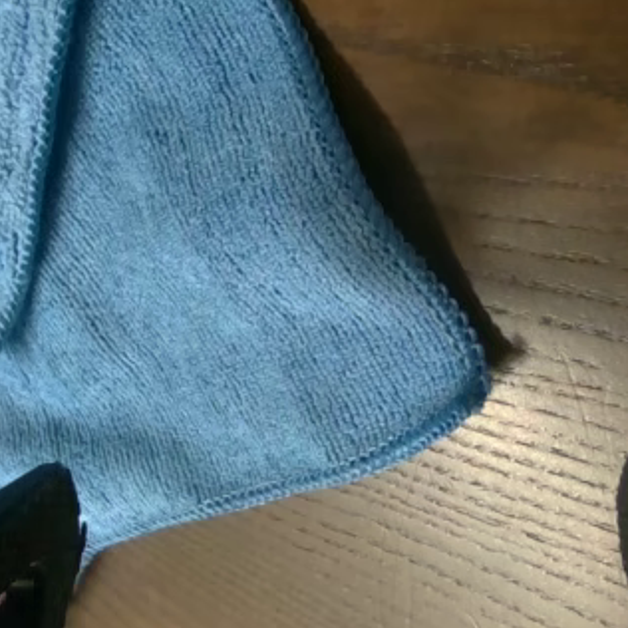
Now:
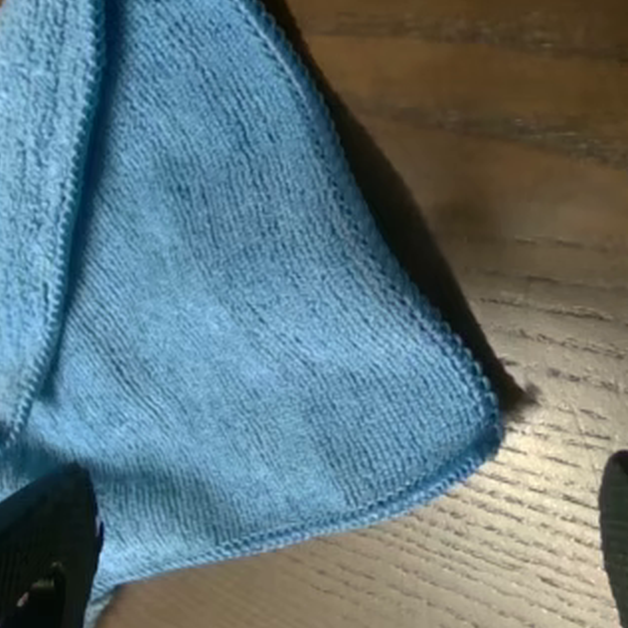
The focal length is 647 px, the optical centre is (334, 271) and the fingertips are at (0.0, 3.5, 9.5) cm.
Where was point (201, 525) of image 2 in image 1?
[182, 485]
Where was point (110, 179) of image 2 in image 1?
[84, 125]
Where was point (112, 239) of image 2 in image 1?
[86, 188]
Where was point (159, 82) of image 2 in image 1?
[136, 19]
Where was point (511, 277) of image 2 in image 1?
[503, 220]
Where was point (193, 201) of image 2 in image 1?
[171, 146]
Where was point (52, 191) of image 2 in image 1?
[23, 135]
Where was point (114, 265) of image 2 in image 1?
[88, 215]
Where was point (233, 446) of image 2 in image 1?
[211, 403]
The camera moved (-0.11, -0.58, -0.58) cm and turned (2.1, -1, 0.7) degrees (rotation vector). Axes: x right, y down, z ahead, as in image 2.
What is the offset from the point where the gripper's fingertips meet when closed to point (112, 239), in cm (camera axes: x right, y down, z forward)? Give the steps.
Match in image 1: (86, 188)
Lens distortion: small
Without the rotation = (86, 188) rotated by (-2.1, 1, -0.7) degrees = (99, 215)
Disparity in y = 215 - 239 = -24 px
Pixels from centre = 215 - 271 = -56 px
Depth = (focal length * move down - pixels from centre * move ahead) / disparity = (647 * (-0.58) - (-56) * (-0.58)) / (-24) = (-375.26 - 32.48) / (-24) = -407.74 / (-24) = 17.0 cm
Right of the camera = (x - centre x) * depth / focal length = (112 - 334) * 17.0 / 647 = -5.8 cm
Down from the camera = (y - centre y) * depth / focal length = (239 - 271) * 17.0 / 647 = -0.8 cm
From the fingertips = (right, down, depth) - fingertips = (-5.8, -0.8, 17.0) - (0.0, 3.5, 9.5) = (-5.8, -4.3, 7.5) cm
Between the fingers? no
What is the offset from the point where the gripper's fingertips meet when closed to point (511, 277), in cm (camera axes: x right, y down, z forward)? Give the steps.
Match in image 1: (503, 220)
Lens distortion: small
Without the rotation = (503, 220) rotated by (-2.1, 1, -0.7) degrees = (514, 241)
Disparity in y = 241 - 277 = -36 px
Pixels from centre = 241 - 271 = -30 px
Depth = (focal length * move down - pixels from centre * move ahead) / disparity = (647 * (-0.58) - (-30) * (-0.58)) / (-36) = (-375.26 - 17.4) / (-36) = -392.66 / (-36) = 10.9 cm
Right of the camera = (x - centre x) * depth / focal length = (511 - 334) * 10.9 / 647 = 3.0 cm
Down from the camera = (y - centre y) * depth / focal length = (277 - 271) * 10.9 / 647 = 0.1 cm
From the fingertips = (right, down, depth) - fingertips = (3.0, 0.1, 10.9) - (0.0, 3.5, 9.5) = (3.0, -3.4, 1.4) cm
Between the fingers? no
